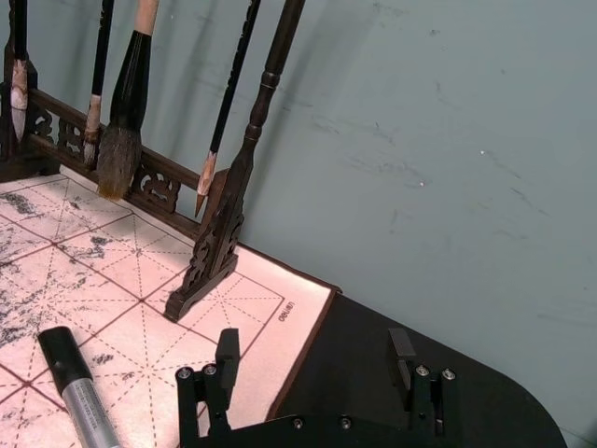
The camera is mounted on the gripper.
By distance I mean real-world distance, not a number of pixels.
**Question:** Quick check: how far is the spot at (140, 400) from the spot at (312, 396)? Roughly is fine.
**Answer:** 124 millimetres

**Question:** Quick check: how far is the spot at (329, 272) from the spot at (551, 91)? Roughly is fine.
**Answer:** 279 millimetres

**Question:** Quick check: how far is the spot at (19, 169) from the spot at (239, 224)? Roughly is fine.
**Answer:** 253 millimetres

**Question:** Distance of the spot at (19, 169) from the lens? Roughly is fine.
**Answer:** 388 millimetres

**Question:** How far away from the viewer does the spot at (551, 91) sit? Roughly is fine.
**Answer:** 321 millimetres

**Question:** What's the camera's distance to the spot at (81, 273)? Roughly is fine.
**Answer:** 313 millimetres

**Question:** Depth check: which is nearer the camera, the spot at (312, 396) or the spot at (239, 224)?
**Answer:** the spot at (312, 396)

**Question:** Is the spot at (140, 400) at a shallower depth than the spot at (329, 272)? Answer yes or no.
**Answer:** yes

